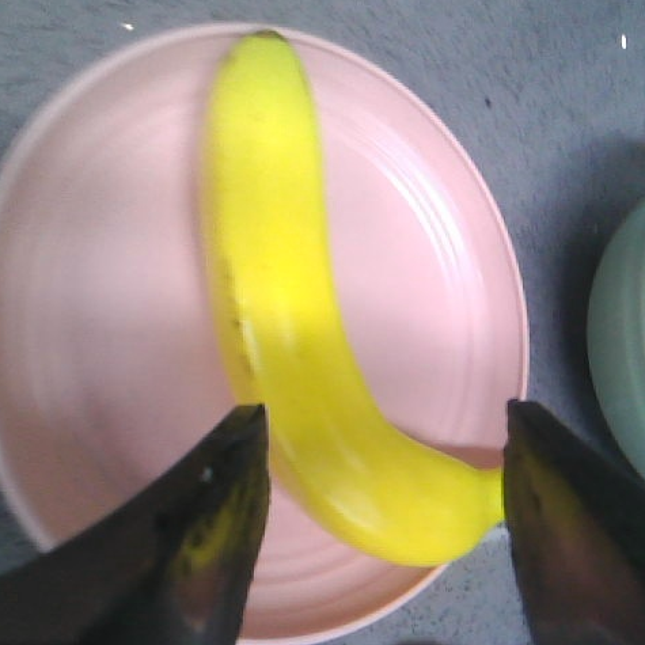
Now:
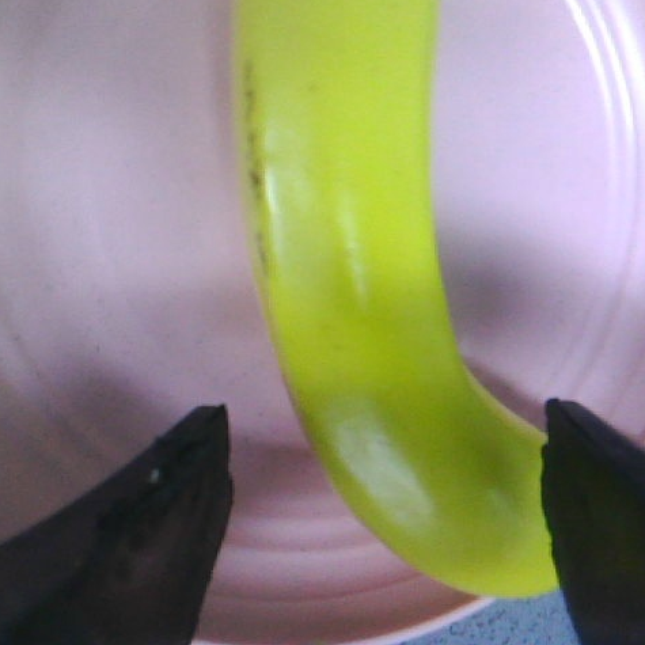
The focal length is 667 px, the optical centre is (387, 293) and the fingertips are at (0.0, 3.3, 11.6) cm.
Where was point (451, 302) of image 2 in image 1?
[367, 381]
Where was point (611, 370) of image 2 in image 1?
[476, 409]
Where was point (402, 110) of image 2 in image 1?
[318, 270]
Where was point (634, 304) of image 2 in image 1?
[480, 363]
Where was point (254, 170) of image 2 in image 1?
[235, 318]
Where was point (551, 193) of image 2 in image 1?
[411, 301]
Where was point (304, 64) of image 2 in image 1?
[258, 256]
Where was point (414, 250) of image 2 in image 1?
[337, 349]
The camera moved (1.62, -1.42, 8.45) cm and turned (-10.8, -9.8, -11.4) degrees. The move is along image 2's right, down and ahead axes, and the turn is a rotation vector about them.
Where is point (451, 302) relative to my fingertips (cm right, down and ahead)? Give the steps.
In image 1: (367, 381)
Lens distortion: small
Corrected for the turn = (367, 381) rotated by (10.8, 9.8, 11.4) degrees = (476, 261)
Disparity in y = 261 - 302 = -41 px
Pixels from centre = 261 - 293 = -32 px
Depth = (focal length * move down - pixels from centre * move ahead) / disparity = (667 * (-1.42) - (-32) * 8.45) / (-41) = (-947.14 - (-270.4)) / (-41) = -676.74 / (-41) = 16.5 cm
Right of the camera = (x - centre x) * depth / focal length = (451 - 387) * 16.5 / 667 = 1.6 cm
Down from the camera = (y - centre y) * depth / focal length = (302 - 293) * 16.5 / 667 = 0.2 cm
From the fingertips = (right, down, depth) - fingertips = (1.6, 0.2, 16.5) - (0.0, 3.3, 11.6) = (1.6, -3.1, 4.9) cm
Between the fingers? no
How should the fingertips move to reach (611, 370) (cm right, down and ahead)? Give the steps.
In image 1: (476, 409)
Lens distortion: small
Corrected for the turn = (476, 409) rotated by (10.8, 9.8, 11.4) degrees = (580, 312)
Disparity in y = 312 - 370 = -58 px
Pixels from centre = 312 - 293 = 19 px
Depth = (focal length * move down - pixels from centre * move ahead) / disparity = (667 * (-1.42) - 19 * 8.45) / (-58) = (-947.14 - 160.55) / (-58) = -1107.69 / (-58) = 19.1 cm
Right of the camera = (x - centre x) * depth / focal length = (611 - 387) * 19.1 / 667 = 6.4 cm
Down from the camera = (y - centre y) * depth / focal length = (370 - 293) * 19.1 / 667 = 2.2 cm
From the fingertips = (right, down, depth) - fingertips = (6.4, 2.2, 19.1) - (0.0, 3.3, 11.6) = (6.4, -1.1, 7.5) cm
Between the fingers? no
